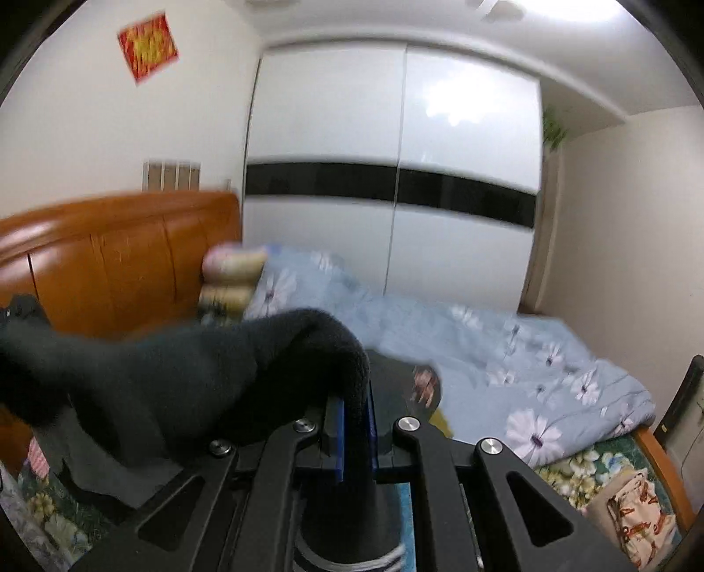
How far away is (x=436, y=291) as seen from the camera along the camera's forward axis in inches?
70.58

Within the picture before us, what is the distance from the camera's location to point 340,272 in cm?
129.1

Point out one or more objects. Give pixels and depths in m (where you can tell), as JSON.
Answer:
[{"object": "white wardrobe", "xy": [396, 176], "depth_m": 1.612}, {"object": "dark grey fleece garment", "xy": [176, 378]}, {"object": "light blue flowered duvet", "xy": [506, 352], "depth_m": 1.039}, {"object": "patterned bag", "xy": [638, 519]}]

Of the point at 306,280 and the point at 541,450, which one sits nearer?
the point at 541,450

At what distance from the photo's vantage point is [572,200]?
219.2cm

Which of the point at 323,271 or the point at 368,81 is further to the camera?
the point at 368,81

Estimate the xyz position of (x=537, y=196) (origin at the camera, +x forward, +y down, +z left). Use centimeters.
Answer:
(152.9, -77.0, -136.5)

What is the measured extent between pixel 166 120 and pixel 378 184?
1335 millimetres

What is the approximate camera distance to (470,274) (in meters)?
1.732

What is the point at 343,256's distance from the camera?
1.790 meters

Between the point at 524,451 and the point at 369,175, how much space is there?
167.8 cm

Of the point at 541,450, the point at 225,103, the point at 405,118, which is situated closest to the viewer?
the point at 541,450

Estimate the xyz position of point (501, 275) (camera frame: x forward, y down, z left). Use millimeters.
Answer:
(1705, -189, -1068)

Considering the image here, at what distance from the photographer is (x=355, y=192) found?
1.668m

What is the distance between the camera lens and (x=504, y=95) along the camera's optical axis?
130.8 centimetres

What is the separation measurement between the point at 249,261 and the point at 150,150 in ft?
2.465

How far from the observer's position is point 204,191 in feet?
3.899

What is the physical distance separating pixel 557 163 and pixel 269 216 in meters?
3.468
